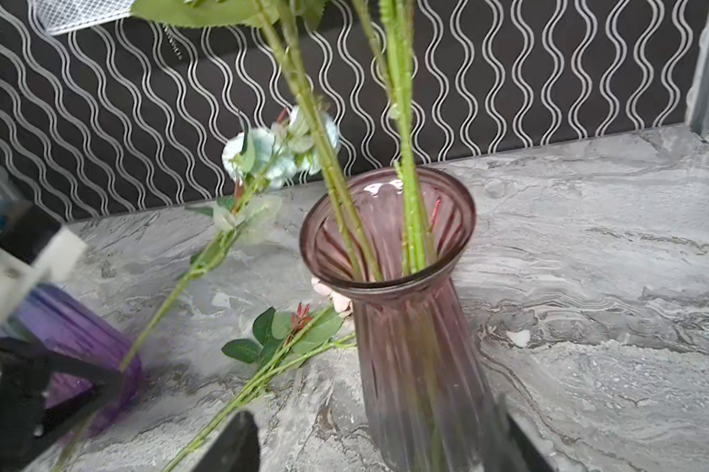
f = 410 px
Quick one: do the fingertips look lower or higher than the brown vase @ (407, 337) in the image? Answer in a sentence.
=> In the image, the fingertips appear lower than the brown vase @ (407, 337).
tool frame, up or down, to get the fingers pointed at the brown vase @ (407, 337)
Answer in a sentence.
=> To aim directly at the brown vase @ (407, 337), the end effector must shift, in its own frame, down.
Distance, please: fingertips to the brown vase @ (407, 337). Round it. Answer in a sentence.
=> The brown vase @ (407, 337) is located 5 in from the end effector's fingertips.
